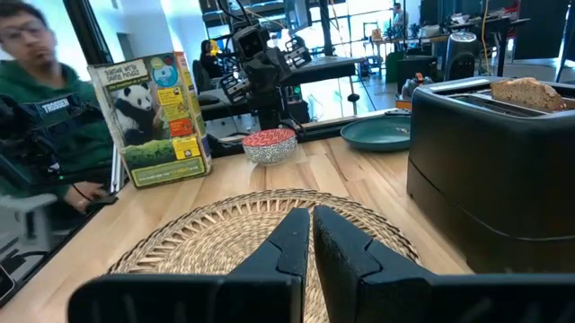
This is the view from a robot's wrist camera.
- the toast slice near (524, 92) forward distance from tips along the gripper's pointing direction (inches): 7
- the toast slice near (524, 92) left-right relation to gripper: right
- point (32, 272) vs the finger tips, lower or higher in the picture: lower
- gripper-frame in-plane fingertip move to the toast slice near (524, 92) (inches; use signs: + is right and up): (9, 1)
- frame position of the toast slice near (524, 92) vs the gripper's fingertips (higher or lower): higher
